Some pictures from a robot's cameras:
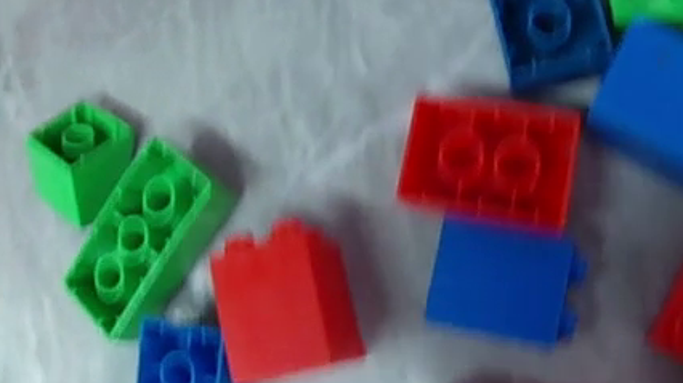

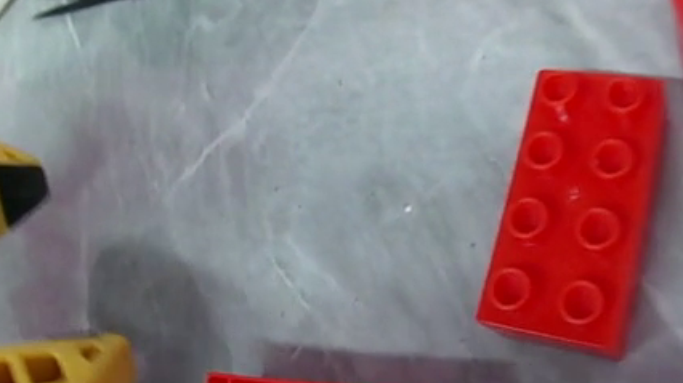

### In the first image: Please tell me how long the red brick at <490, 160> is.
1.9 in

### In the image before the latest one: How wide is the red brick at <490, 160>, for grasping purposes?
1.4 in

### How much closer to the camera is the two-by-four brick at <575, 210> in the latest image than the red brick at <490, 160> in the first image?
1.8 in

